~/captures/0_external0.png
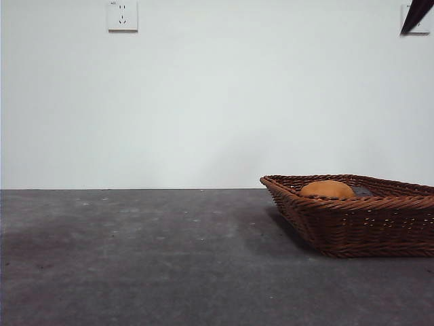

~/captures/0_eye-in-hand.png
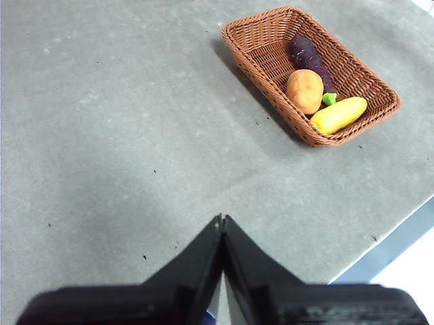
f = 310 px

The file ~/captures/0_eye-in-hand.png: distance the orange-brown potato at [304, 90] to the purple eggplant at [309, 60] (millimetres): 105
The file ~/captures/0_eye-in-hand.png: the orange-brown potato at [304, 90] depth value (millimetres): 478
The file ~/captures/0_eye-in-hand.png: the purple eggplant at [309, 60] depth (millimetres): 549
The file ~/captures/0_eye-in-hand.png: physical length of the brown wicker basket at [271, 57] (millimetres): 281
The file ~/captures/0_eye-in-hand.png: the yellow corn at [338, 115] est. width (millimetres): 41
